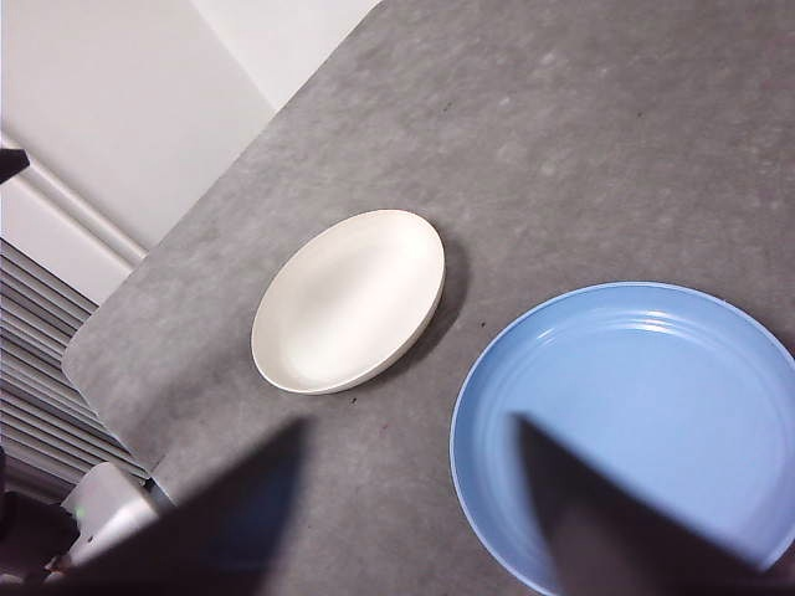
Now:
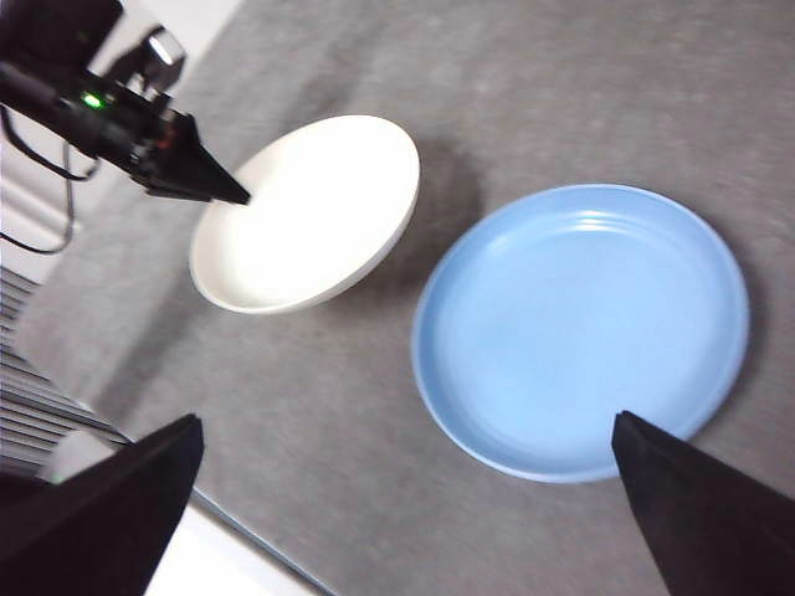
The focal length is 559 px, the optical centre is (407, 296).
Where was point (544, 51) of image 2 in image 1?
[615, 141]
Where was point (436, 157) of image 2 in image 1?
[495, 233]
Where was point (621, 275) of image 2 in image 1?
[681, 384]
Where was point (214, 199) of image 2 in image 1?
moved
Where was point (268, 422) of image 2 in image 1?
hidden
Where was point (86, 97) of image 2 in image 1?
moved
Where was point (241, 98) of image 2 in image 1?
[311, 154]
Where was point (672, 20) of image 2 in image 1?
[752, 123]
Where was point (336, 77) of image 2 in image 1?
[403, 144]
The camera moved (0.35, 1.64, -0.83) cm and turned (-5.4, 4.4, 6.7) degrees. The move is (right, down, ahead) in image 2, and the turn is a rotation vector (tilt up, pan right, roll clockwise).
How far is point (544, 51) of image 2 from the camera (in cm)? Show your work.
In image 1: (615, 141)
Lens distortion: small
Without the rotation = (615, 141) rotated by (5.4, -4.4, -6.7) degrees = (551, 66)
Disparity in y = 66 − 51 = 15 px
Pixels from centre = 66 − 296 = -230 px
Depth = (focal length × move down − pixels from centre × move ahead) ÷ disparity = (559 × 1.64 − (-230) × (-0.83)) ÷ 15 = (916.76 − 190.9) ÷ 15 = 725.86 ÷ 15 = 48.4 cm
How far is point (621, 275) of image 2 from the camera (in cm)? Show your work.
In image 1: (681, 384)
Lens distortion: small
Without the rotation = (681, 384) rotated by (5.4, -4.4, -6.7) degrees = (633, 300)
Disparity in y = 300 − 275 = 25 px
Pixels from centre = 300 − 296 = 4 px
Depth = (focal length × move down − pixels from centre × move ahead) ÷ disparity = (559 × 1.64 − 4 × (-0.83)) ÷ 25 = (916.76 − (-3.32)) ÷ 25 = 920.08 ÷ 25 = 36.8 cm
